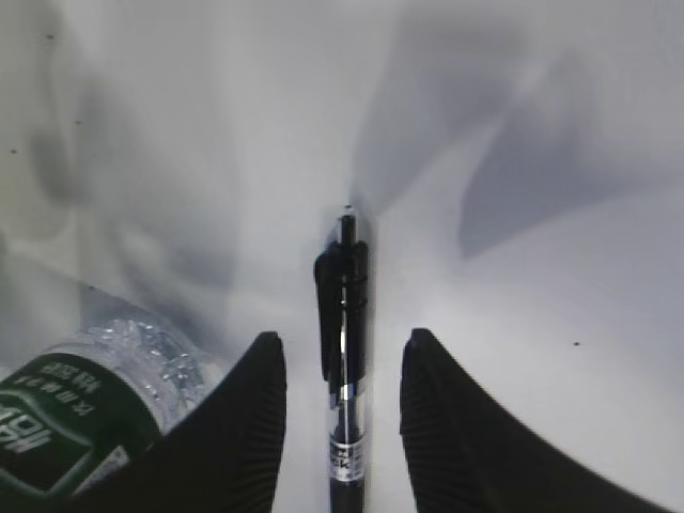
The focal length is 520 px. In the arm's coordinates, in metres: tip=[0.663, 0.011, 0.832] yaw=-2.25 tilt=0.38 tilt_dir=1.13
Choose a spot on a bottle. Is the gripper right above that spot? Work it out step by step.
Bottle: at (75, 417)
Where the gripper would land: (381, 267)
Offset right in the picture ≈ -0.073 m
Offset up in the picture ≈ -0.035 m
Picture right, in the arm's axes = (cos(yaw), sin(yaw)) = (cos(-2.25), sin(-2.25)) = (-0.628, -0.778)
Picture up, in the arm's axes = (-sin(yaw), cos(yaw)) = (0.778, -0.628)
Move = offset right × picture right + offset up × picture up = -0.073 × (-0.628, -0.778) + (-0.035) × (0.778, -0.628) = (0.019, 0.079) m
Target = tip + move = (0.663, 0.011) + (0.019, 0.079) = (0.682, 0.090) m
Length of the move = √(0.019² + 0.079²) = 0.081 m
Lined up (within 0.02 m)? 0.081 ≥ 0.02, so no
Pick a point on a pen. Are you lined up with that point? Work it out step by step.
Pen: at (343, 283)
Where the gripper would land: (381, 267)
Offset right in the picture ≈ -0.009 m
Offset up in the picture ≈ -0.002 m
Picture right, in the arm's axes = (cos(yaw), sin(yaw)) = (cos(-2.25), sin(-2.25)) = (-0.628, -0.778)
Picture up, in the arm's axes = (-sin(yaw), cos(yaw)) = (0.778, -0.628)
Move = offset right × picture right + offset up × picture up = -0.009 × (-0.628, -0.778) + (-0.002) × (0.778, -0.628) = (0.004, 0.008) m
Target = tip + move = (0.663, 0.011) + (0.004, 0.008) = (0.667, 0.019) m
Length of the move = √(0.004² + 0.008²) = 0.009 m
Lined up (within 0.02 m)? 0.009 < 0.02, so yes
